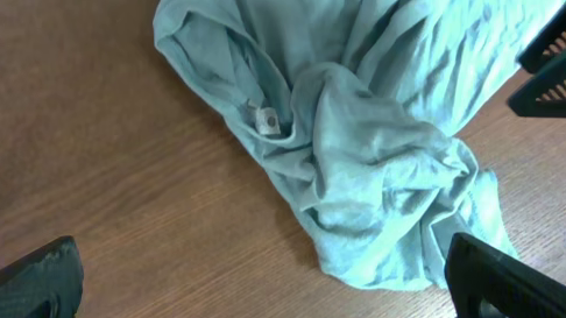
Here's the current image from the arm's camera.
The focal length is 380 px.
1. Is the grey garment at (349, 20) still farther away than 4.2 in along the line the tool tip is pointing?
yes
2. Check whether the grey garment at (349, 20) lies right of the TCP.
yes
